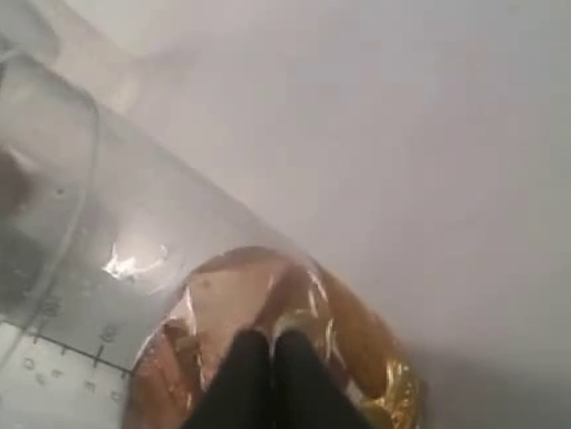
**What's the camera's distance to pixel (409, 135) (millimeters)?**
258mm

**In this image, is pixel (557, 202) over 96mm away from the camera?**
yes

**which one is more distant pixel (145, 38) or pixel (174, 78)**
pixel (145, 38)

